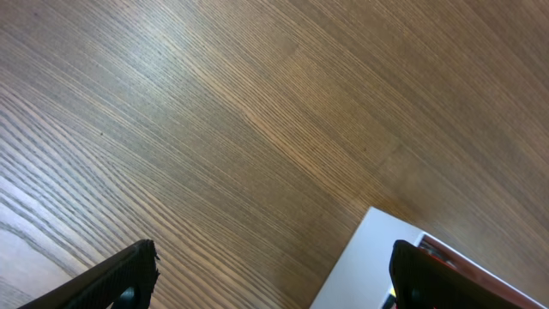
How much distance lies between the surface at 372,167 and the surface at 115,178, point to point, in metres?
0.280 meters
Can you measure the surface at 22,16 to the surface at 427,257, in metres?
0.369 meters
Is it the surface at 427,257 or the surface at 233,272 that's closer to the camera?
the surface at 427,257
